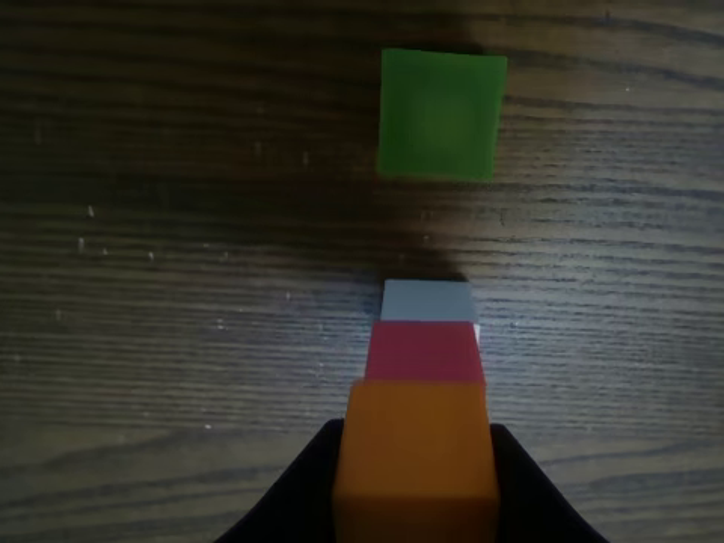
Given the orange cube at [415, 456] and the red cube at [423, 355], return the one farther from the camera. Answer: the red cube
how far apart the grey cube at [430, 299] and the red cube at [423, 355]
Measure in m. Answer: 0.030 metres
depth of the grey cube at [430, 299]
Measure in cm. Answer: 13.7 centimetres
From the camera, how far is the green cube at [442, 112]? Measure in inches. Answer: 4.1 inches
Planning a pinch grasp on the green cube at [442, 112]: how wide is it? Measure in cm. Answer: 2.6 centimetres
